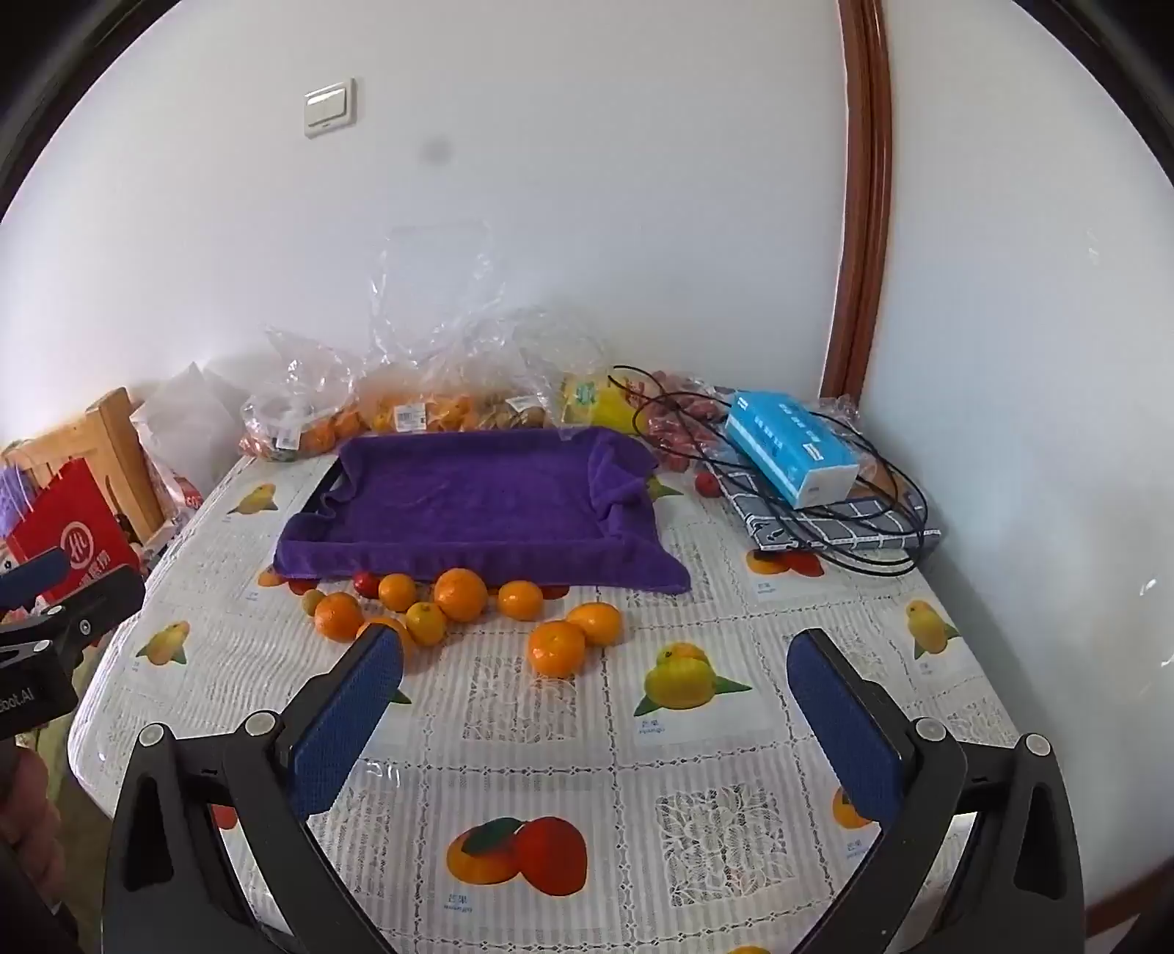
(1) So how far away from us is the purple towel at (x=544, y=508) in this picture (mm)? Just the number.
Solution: 461
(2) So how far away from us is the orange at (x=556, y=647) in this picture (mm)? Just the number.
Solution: 299
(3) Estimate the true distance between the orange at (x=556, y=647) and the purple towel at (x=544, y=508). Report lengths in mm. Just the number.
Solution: 189
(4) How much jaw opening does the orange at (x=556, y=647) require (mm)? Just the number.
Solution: 40
